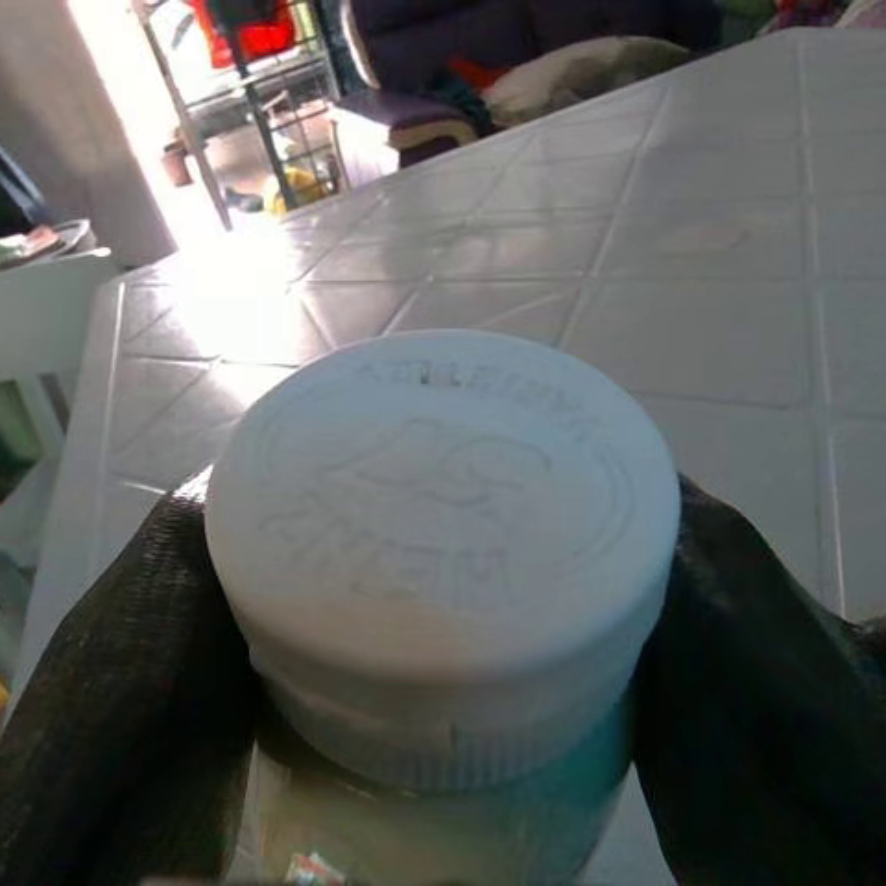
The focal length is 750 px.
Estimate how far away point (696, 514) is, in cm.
6.8
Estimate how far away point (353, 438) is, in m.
0.066
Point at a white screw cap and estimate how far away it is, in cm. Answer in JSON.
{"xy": [440, 538], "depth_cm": 5.9}
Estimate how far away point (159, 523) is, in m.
0.070
